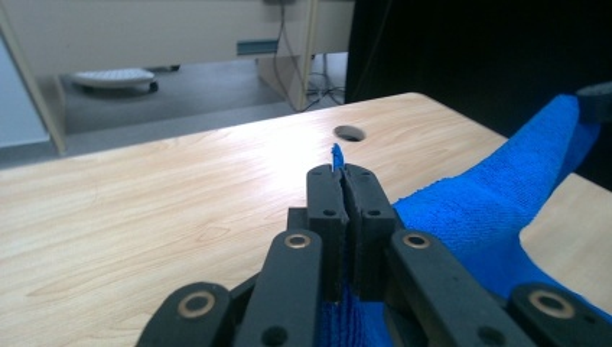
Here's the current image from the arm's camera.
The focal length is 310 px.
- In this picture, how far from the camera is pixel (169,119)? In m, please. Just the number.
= 1.55
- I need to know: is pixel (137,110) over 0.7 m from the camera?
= Yes.
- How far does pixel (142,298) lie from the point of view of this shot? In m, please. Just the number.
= 0.24
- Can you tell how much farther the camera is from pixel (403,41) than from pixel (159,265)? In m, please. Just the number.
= 1.16
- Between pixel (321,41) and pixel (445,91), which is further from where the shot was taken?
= pixel (321,41)
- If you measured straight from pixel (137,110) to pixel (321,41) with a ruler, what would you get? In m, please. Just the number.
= 1.02
